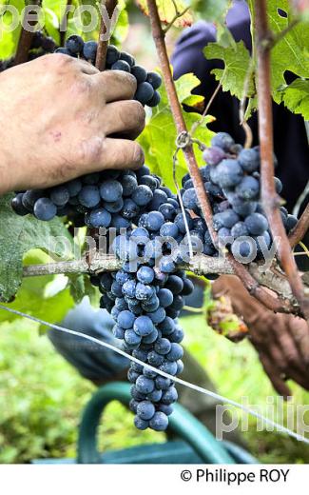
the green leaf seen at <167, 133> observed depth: 29.1 inches
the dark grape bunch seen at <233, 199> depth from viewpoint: 20.2 inches
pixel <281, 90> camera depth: 24.4 inches
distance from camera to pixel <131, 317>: 23.0 inches
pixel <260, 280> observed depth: 21.3 inches
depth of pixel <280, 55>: 24.5 inches
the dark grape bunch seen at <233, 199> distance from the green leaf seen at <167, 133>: 9.4 inches
